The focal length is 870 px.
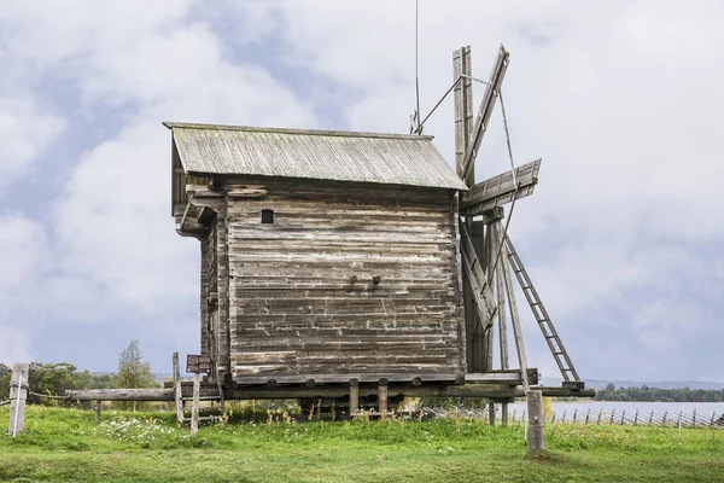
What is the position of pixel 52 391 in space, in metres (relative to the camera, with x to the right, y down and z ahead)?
(-15.92, 7.73, 44.81)

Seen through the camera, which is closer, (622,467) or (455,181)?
(622,467)

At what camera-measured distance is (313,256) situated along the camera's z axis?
25859 mm

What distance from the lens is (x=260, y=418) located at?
85.4 ft

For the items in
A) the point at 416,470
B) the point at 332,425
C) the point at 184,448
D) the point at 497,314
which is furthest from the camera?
the point at 497,314

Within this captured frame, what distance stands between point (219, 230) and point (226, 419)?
17.8 ft

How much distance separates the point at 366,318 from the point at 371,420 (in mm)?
3002

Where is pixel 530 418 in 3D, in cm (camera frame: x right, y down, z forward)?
(339, 356, 1755)

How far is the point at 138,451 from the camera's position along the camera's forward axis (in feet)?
62.4

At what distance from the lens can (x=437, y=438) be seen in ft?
71.9

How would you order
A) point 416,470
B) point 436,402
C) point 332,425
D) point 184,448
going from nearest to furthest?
point 416,470
point 184,448
point 332,425
point 436,402

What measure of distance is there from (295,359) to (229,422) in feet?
8.59

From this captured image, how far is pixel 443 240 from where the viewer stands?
89.5 feet

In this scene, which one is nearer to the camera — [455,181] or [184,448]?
[184,448]

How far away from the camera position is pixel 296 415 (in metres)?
26.0

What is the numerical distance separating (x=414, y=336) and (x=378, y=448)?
6829 millimetres

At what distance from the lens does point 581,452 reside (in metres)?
20.2

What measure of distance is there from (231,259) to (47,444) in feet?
25.5

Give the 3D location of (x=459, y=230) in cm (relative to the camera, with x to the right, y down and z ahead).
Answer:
(317, -37, 2842)

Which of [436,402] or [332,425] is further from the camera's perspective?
[436,402]

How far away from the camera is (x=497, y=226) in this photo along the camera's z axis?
2912 cm

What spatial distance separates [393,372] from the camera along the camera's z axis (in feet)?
86.1

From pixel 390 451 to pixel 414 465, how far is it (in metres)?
2.80
